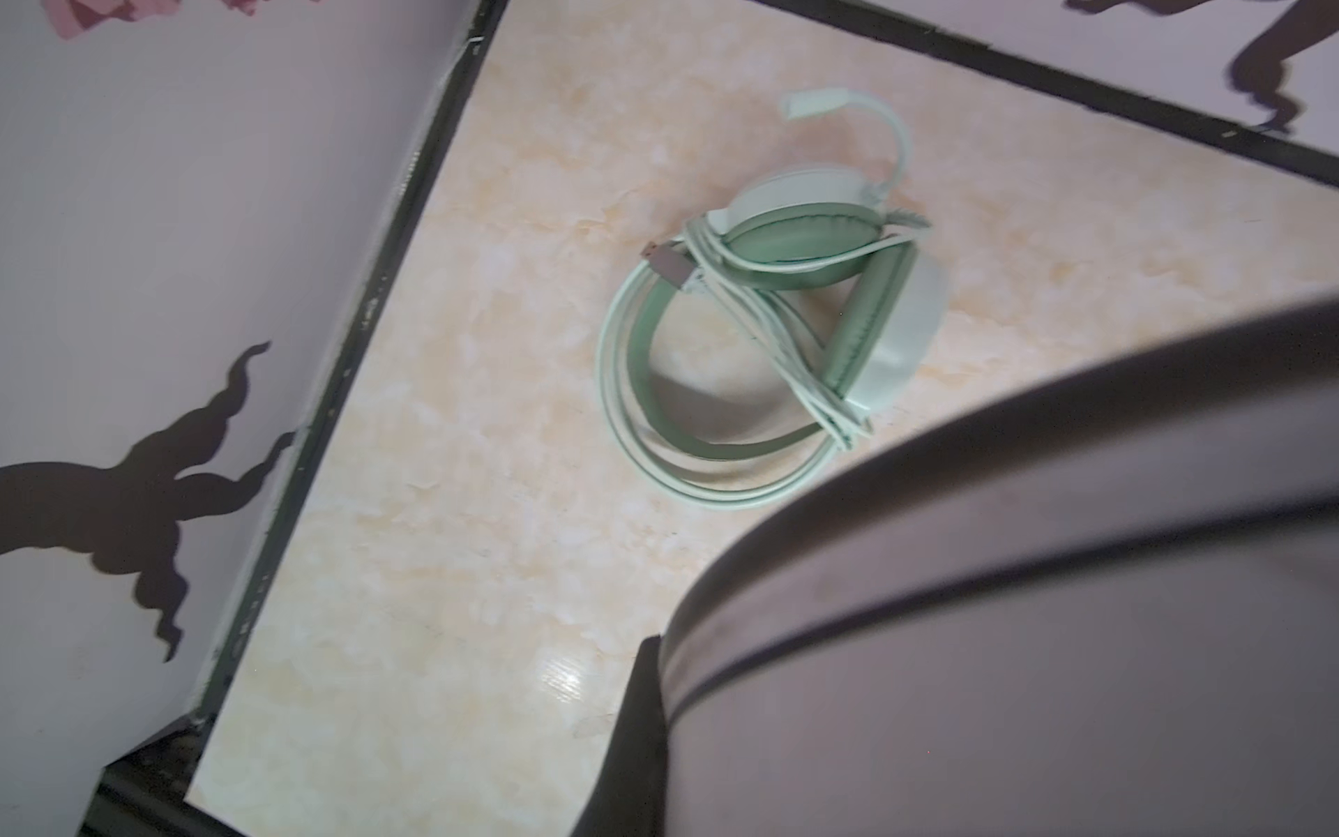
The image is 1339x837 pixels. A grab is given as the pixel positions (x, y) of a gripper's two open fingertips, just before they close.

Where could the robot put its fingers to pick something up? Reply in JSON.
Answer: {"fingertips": [[756, 120], [886, 139]]}

